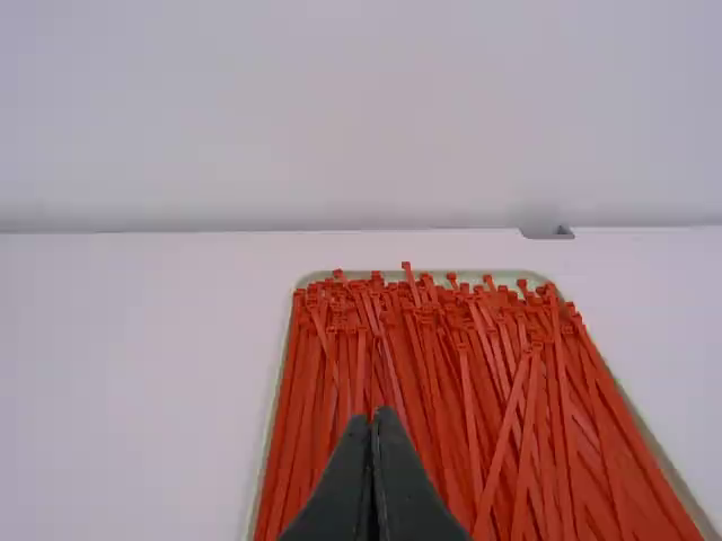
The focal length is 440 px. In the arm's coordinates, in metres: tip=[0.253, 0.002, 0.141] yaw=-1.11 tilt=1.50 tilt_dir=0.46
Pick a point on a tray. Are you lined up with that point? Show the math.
Tray: at (538, 278)
Where the gripper would land if it went straight down: below the image
Gap right in the image ≈ 0.176 m
Gap up in the image ≈ 0.330 m
Image right, in the arm's axes = (cos(yaw), sin(yaw)) = (cos(-1.11), sin(-1.11)) = (0.445, -0.896)
Image up, in the arm's axes = (-sin(yaw), cos(yaw)) = (0.896, 0.445)
Move = gap right · image right + gap up · image up = 0.176 · (0.445, -0.896) + 0.330 · (0.896, 0.445) = (0.374, -0.011) m
New position = tip + move = (0.253, 0.002) + (0.374, -0.011) = (0.627, -0.009) m
Length of the move = √(0.374² + (-0.011)²) = 0.374 m
Lined up (within 0.02 m)? 0.374 ≥ 0.02, so no
